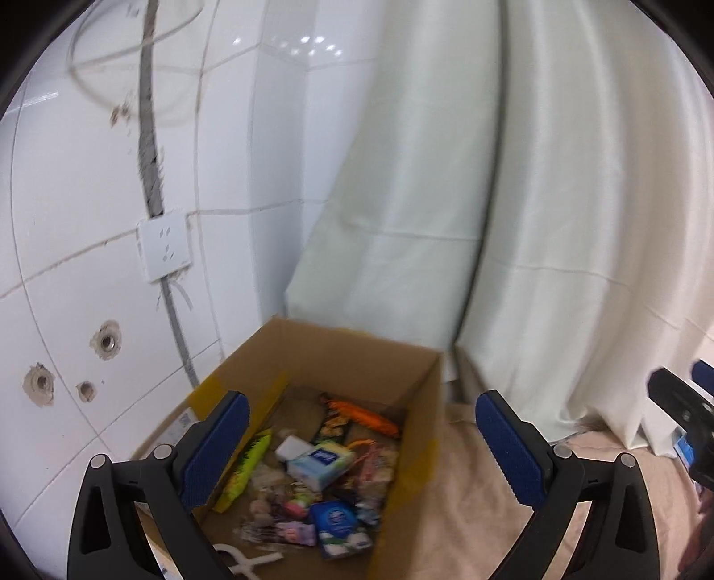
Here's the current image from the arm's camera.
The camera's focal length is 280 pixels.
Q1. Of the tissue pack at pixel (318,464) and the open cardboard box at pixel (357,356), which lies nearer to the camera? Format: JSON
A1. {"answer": "tissue pack"}

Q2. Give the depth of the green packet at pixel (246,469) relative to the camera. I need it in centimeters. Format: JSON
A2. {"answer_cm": 30.0}

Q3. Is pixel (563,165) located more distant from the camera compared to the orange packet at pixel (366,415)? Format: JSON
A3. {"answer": false}

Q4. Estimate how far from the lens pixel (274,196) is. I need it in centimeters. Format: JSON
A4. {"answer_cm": 36.2}

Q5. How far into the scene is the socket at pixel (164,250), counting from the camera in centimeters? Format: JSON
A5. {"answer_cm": 32.0}

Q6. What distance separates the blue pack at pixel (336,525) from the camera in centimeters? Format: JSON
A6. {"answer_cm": 23.7}

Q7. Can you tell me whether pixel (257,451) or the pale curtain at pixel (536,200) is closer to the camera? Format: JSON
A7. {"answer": "pale curtain at pixel (536,200)"}

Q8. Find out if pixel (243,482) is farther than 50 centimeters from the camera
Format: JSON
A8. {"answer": false}

